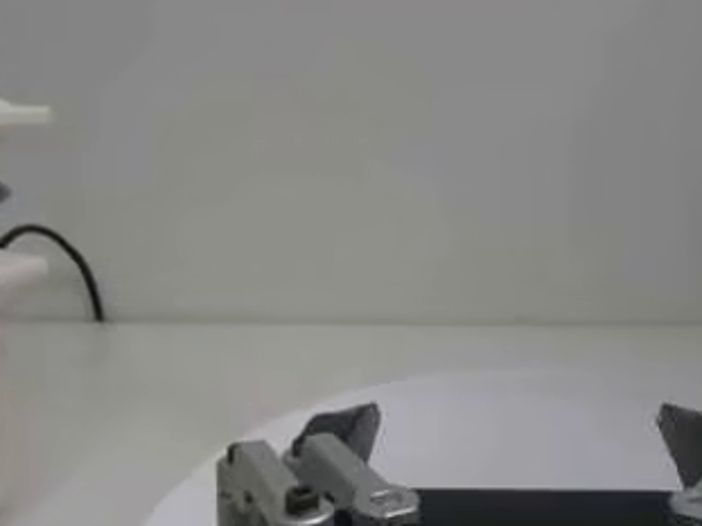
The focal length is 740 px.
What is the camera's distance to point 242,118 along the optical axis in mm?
611

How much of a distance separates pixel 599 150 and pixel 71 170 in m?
0.43

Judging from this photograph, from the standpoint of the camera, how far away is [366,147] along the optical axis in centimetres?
59.7

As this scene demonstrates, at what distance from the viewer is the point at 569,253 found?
0.59 metres

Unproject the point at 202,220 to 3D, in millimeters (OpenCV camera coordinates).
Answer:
(-119, -36, 638)

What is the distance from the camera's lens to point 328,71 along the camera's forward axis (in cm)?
58.8

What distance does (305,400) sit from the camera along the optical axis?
1.627ft

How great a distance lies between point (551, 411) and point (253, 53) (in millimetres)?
362

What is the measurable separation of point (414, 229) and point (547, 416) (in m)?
0.23

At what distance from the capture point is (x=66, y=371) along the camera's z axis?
0.57m

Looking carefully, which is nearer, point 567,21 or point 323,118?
point 567,21

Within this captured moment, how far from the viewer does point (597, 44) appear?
539 millimetres

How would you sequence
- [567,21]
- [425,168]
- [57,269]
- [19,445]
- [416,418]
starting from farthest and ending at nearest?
[57,269], [425,168], [567,21], [19,445], [416,418]

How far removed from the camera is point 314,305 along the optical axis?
25.17 inches

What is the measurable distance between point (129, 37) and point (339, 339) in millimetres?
290

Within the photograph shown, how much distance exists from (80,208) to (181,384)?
0.21 meters

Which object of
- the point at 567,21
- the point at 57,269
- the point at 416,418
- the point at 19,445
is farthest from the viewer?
the point at 57,269

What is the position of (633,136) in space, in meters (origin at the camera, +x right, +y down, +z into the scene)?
(0.222, -0.100, 0.552)

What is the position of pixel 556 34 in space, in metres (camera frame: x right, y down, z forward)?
(0.157, -0.175, 0.544)

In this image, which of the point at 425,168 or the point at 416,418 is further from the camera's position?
the point at 425,168

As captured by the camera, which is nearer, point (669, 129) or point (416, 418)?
point (416, 418)

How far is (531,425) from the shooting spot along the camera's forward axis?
0.41 meters

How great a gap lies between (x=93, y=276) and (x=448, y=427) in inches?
14.85
